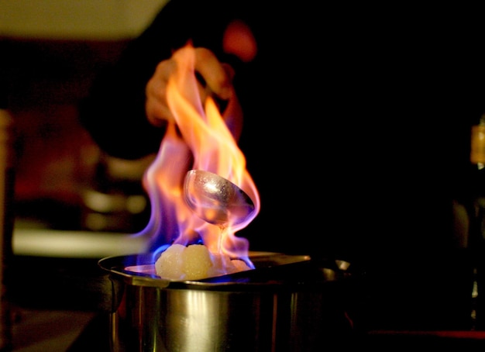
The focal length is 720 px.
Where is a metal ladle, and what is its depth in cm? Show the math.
Position in the image: (216, 198)
Edge pixels: (184, 181), (248, 215)
Size in pixels = √((248 − 184)² + (215 − 181)²) = 72 px
Actual size ≈ 8.5 cm
Depth = focal length × actual size / size in pixels = 720 × 8.5 / 72 = 85.0 cm
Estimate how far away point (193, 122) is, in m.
0.968
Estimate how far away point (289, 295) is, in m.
0.762
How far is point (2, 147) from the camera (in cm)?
92.9
